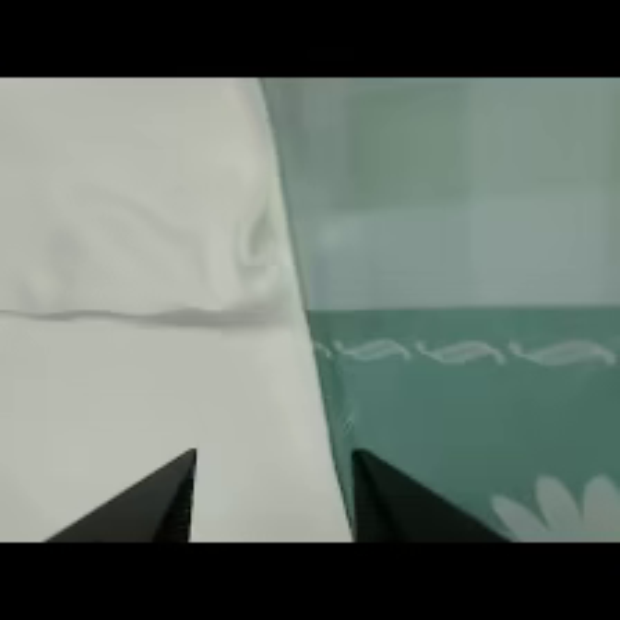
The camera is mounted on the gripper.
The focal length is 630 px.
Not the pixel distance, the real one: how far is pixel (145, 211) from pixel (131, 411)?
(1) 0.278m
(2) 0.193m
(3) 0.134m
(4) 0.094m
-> 3
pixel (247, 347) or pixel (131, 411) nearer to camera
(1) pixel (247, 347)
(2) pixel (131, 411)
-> 1
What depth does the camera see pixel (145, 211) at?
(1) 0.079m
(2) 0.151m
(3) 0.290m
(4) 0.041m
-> 3
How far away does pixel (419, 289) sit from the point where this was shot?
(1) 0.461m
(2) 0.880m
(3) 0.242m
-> 3
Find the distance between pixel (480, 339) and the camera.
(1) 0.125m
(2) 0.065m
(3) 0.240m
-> 3
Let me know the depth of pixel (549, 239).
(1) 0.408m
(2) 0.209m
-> 2
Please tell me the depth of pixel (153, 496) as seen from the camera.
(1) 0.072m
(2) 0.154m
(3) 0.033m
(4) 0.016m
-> 2
